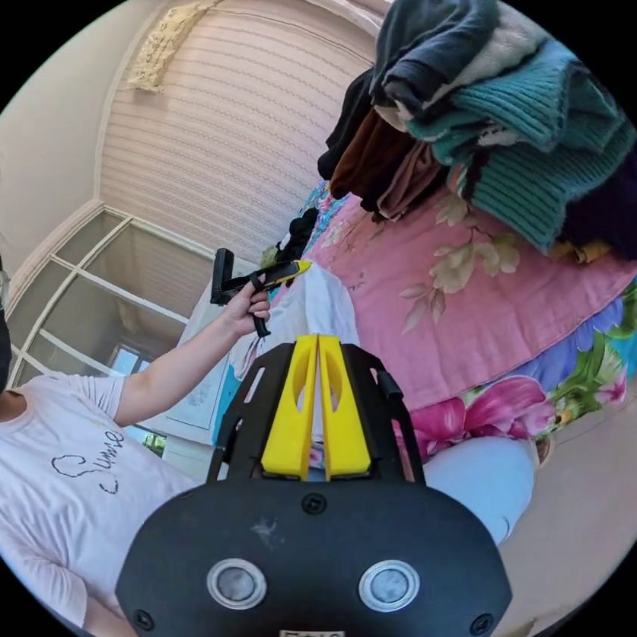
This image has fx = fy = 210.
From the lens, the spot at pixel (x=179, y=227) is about 2.004 metres away.
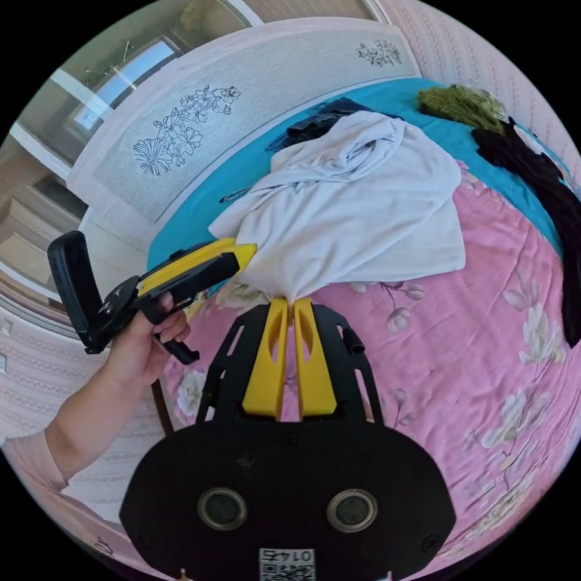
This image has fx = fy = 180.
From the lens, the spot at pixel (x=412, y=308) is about 0.214 metres away.
